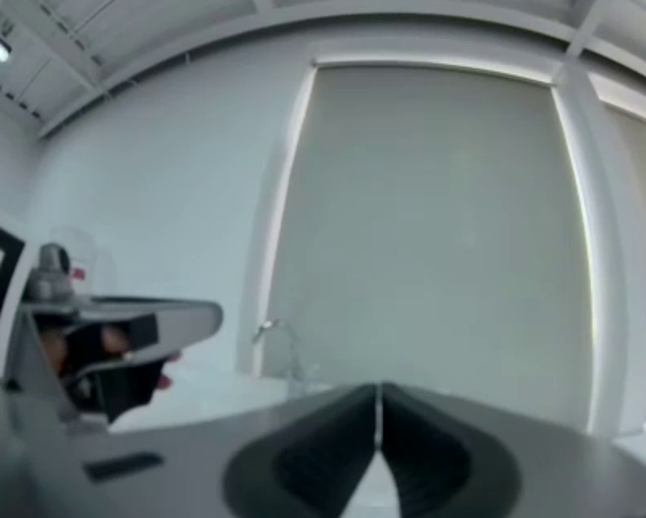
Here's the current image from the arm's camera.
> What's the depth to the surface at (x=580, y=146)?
~31.9 in
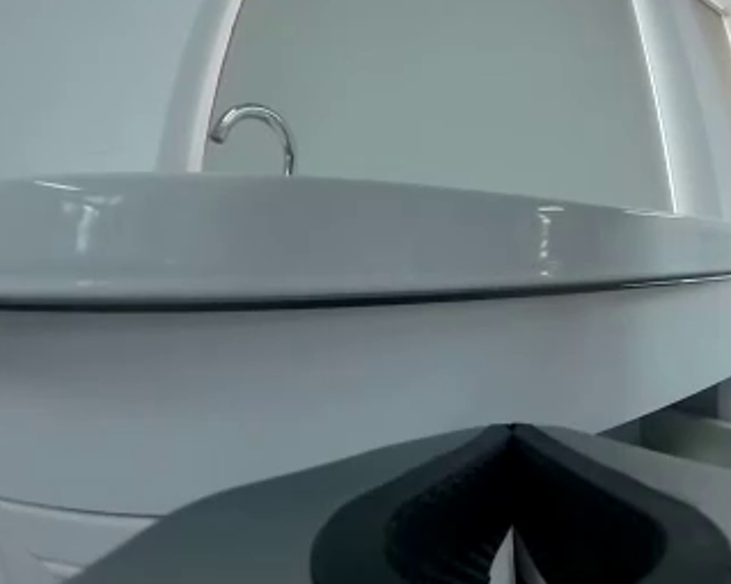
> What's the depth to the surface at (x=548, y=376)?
~6.8 in
